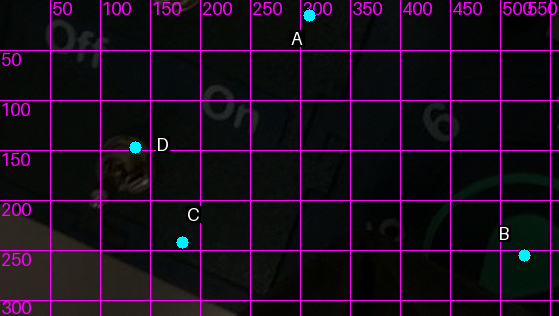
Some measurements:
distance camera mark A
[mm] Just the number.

140

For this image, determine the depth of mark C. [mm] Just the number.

172

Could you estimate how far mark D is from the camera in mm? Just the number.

164

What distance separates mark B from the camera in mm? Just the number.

121

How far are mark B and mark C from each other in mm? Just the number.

94

